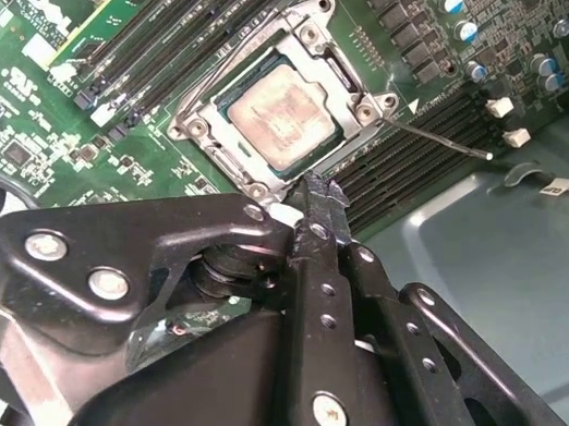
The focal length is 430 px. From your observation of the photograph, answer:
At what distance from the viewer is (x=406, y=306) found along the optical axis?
100mm

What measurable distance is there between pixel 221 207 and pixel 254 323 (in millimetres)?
37

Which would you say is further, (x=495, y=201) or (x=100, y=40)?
(x=495, y=201)

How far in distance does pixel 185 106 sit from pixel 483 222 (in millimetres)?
159

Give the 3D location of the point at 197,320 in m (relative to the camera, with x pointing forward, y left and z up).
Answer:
(0.280, 0.056, -0.071)

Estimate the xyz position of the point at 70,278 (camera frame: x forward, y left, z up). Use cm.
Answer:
(6.6, 3.3, -1.0)

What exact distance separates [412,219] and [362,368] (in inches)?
7.00

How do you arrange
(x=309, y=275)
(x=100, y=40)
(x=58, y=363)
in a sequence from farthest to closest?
(x=100, y=40), (x=309, y=275), (x=58, y=363)

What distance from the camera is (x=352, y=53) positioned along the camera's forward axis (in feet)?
0.677

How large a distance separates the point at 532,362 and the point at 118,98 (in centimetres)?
20.8

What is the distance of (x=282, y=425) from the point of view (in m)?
0.059

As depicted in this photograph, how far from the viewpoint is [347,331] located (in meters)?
0.082

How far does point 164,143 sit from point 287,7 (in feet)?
0.297

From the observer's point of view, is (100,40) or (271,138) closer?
(100,40)

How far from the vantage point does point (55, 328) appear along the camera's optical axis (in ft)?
0.212

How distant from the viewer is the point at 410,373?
78 mm

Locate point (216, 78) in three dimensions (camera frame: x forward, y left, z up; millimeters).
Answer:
(209, 33, 64)

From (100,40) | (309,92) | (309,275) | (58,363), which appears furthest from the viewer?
(309,92)

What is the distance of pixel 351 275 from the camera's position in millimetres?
114

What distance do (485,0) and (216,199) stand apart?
16.6 cm

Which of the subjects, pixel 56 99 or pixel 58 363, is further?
pixel 56 99

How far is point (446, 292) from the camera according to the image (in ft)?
0.653

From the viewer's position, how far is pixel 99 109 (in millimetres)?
199
